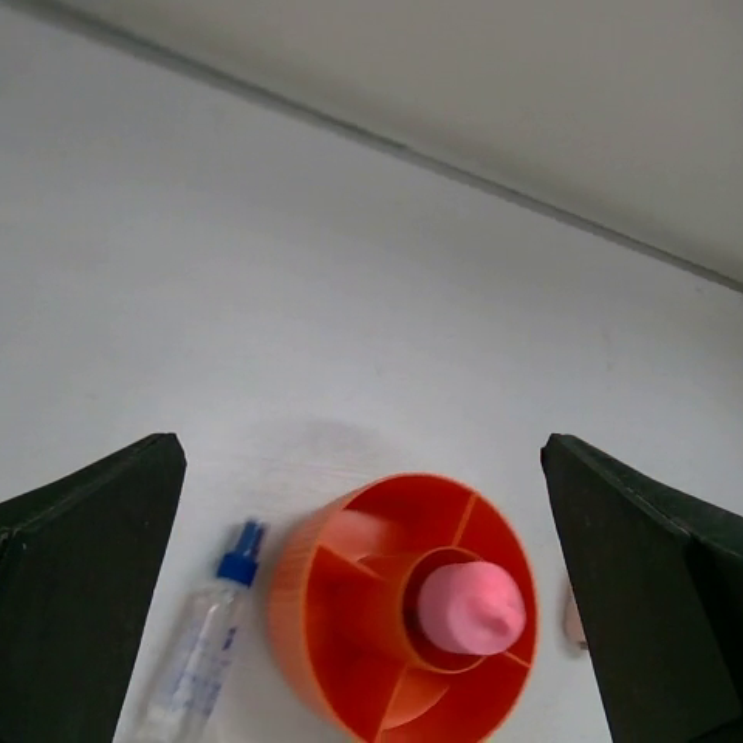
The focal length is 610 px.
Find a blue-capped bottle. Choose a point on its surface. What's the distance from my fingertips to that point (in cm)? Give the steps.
Where the fingertips would meet: at (362, 446), depth: about 14.9 cm
Blue-capped bottle: at (184, 695), depth: about 34.6 cm
Ahead = object depth - fingertip depth = 34.6 - 14.9 = 19.7 cm
Right of the fingertips: about -11.1 cm
Down from the fingertips: about 16.6 cm
Total distance = sqrt(ahead^2 + right^2 + down^2) = sqrt(19.7^2 + (-11.1)^2 + 16.6^2) = 28.1 cm
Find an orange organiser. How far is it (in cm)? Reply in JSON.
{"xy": [353, 650], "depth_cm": 35.2}
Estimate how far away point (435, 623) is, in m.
0.282
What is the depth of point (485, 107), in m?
0.521
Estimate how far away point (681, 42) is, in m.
0.448
